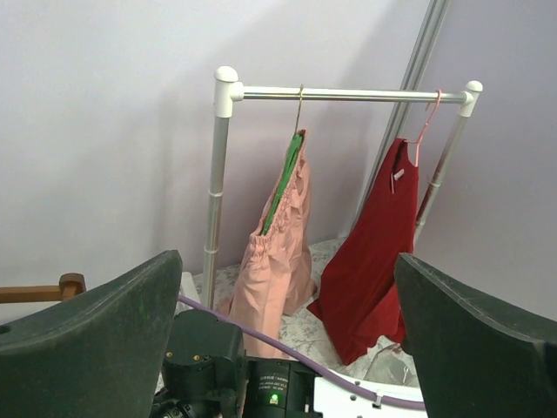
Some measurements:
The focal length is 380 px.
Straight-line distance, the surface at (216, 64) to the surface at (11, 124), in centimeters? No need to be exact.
~34 centimeters.
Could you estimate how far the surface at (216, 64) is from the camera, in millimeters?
~688 millimeters.
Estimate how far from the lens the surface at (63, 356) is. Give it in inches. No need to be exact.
~3 inches.
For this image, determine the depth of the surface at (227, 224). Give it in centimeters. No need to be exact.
~92 centimeters.
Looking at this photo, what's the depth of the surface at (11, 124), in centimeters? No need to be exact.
~58 centimeters.
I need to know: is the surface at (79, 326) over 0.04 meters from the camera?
Yes.
